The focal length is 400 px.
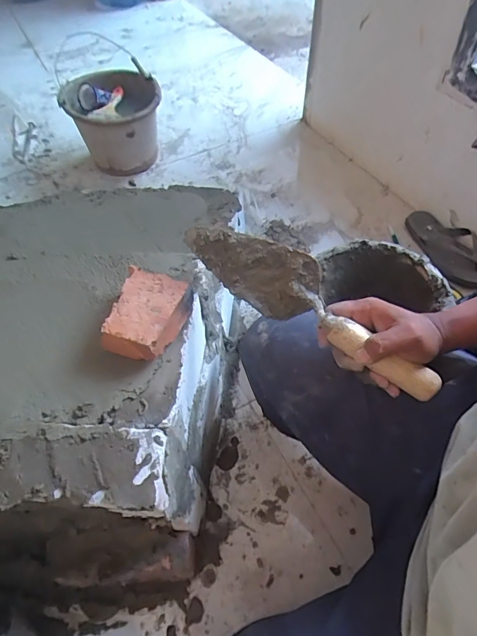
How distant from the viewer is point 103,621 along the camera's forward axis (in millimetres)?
575

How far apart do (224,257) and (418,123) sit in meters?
0.77

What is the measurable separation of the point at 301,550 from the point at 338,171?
38.65 inches

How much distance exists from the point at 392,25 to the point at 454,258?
62.2cm

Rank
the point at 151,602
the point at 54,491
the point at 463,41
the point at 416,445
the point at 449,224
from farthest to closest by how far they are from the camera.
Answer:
the point at 449,224 → the point at 463,41 → the point at 151,602 → the point at 416,445 → the point at 54,491

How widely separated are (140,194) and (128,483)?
65.1cm

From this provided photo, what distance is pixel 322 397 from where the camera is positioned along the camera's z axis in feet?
1.58

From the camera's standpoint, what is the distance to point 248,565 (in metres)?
0.61

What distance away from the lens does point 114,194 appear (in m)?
0.86

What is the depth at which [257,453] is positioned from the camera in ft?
2.33

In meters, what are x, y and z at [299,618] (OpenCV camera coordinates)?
(0.071, 0.347, 0.463)

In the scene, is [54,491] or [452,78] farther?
[452,78]

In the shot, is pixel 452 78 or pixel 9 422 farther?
pixel 452 78

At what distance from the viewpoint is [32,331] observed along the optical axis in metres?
0.50

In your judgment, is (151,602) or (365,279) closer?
(151,602)

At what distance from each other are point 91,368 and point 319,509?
443 mm

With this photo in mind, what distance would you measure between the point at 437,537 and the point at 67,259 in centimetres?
53.5

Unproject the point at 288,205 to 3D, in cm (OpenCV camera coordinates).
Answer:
(13.6, -30.7, 109.0)

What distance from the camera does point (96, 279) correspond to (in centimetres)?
53.8

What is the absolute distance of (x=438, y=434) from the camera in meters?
0.42

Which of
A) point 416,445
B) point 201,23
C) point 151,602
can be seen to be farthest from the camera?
point 201,23

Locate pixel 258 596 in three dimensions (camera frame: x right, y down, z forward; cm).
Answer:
(2.9, 41.1, 59.1)

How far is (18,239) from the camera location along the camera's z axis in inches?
31.62
